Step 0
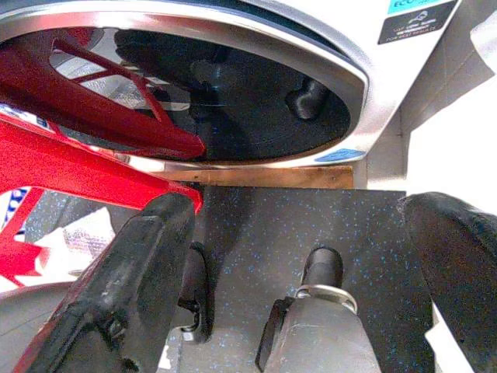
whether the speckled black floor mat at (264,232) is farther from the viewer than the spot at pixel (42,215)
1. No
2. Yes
1
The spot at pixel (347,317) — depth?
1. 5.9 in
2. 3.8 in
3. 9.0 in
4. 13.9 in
3
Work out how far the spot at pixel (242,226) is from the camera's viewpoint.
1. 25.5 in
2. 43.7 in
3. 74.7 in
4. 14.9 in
1
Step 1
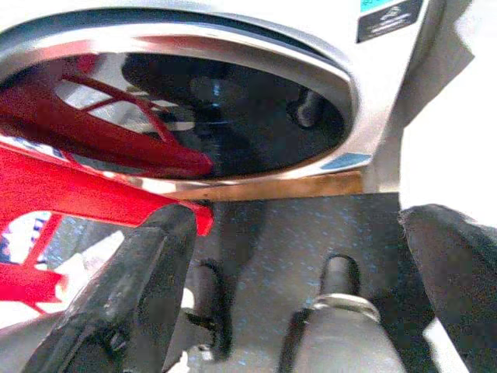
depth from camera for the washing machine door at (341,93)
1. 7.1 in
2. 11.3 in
2
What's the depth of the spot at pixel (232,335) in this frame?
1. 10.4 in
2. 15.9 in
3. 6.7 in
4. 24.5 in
4
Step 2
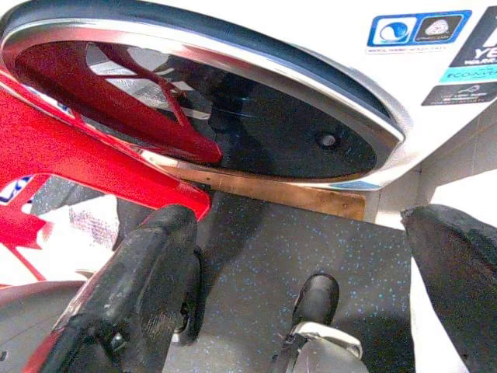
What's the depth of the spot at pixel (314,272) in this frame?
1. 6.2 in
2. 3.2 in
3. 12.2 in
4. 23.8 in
4
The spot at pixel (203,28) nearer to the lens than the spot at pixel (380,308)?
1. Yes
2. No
1
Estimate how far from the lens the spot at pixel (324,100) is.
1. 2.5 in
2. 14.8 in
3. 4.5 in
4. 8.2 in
4
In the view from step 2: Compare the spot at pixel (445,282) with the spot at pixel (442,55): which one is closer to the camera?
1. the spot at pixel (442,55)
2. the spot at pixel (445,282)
2
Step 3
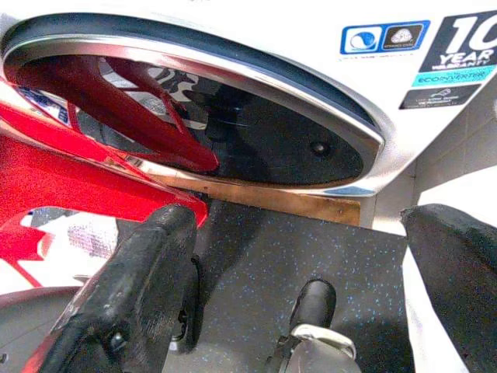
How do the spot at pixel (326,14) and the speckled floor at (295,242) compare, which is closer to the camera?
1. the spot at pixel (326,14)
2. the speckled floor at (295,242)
1
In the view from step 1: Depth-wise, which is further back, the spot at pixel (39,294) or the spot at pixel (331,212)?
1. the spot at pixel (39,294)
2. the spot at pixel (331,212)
1
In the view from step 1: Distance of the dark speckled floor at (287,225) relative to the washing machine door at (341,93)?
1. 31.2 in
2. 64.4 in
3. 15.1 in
3
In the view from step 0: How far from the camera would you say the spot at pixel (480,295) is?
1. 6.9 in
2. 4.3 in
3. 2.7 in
3
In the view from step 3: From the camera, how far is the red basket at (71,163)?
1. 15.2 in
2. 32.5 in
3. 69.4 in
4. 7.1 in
1
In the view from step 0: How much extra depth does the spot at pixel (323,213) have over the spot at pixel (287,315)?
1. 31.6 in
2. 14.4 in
2
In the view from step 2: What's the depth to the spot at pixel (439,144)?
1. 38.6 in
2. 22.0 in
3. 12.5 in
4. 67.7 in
3
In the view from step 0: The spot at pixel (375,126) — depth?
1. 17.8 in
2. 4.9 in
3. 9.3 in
1
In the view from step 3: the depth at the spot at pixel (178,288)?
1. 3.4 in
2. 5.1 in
1
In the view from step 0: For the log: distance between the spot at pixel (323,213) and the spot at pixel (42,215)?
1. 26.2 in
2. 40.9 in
1
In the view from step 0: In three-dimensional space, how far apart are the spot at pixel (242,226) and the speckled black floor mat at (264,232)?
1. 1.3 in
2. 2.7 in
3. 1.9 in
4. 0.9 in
3
